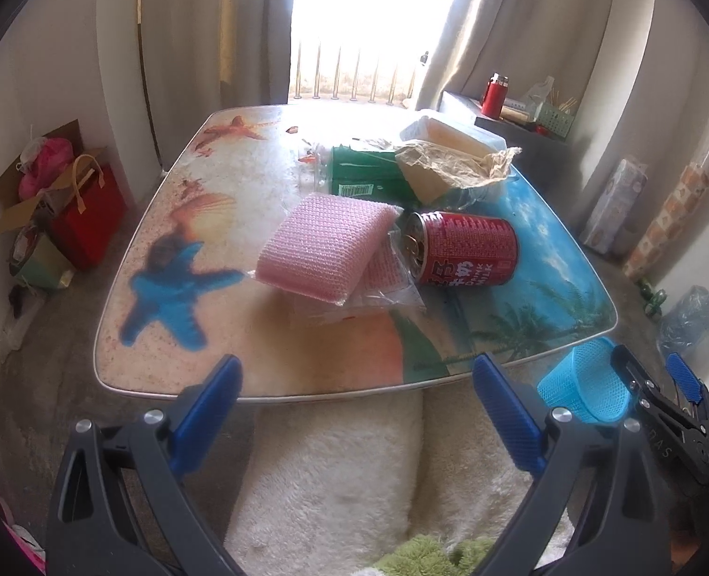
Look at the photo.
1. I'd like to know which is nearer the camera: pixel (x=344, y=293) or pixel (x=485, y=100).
pixel (x=344, y=293)
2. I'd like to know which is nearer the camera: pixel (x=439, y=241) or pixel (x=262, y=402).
pixel (x=262, y=402)
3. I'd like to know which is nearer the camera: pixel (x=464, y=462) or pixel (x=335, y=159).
pixel (x=464, y=462)
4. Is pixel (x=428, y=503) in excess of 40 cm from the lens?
no
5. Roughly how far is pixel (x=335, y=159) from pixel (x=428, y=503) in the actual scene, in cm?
about 33.0 cm
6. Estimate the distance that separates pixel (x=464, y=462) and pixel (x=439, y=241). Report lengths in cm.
about 18.9 cm
